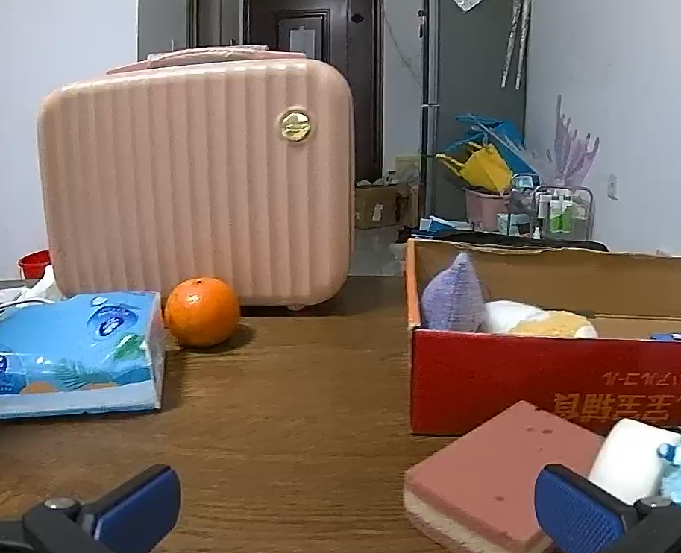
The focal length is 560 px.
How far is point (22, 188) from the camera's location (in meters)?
2.613

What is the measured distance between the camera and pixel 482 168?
8.536 ft

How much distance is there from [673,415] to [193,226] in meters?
0.416

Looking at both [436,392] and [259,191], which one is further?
[259,191]

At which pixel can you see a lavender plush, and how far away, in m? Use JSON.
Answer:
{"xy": [454, 295], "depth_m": 0.355}

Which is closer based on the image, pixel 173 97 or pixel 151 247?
pixel 173 97

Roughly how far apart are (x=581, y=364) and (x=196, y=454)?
23.3 centimetres

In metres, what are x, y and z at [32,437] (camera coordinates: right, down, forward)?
(-0.207, 0.102, 0.321)

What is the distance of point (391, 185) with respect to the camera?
426.9 centimetres

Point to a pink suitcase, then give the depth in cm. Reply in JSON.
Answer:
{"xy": [193, 191], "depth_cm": 48.4}

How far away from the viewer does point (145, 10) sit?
244.5cm

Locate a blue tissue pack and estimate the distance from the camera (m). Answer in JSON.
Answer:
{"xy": [67, 356], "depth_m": 0.332}

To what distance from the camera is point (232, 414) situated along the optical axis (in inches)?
13.97

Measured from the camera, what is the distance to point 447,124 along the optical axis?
2.921 m

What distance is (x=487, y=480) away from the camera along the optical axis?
0.237 m

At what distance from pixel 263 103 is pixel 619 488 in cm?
39.6

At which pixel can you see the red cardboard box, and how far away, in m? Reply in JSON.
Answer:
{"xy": [623, 384], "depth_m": 0.301}

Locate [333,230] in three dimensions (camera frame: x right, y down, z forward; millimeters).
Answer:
(-7, -41, 498)

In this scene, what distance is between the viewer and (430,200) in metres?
3.105

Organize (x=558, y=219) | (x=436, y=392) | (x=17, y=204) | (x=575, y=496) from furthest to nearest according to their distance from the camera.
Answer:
1. (x=17, y=204)
2. (x=558, y=219)
3. (x=436, y=392)
4. (x=575, y=496)

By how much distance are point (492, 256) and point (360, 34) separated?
172.63 inches
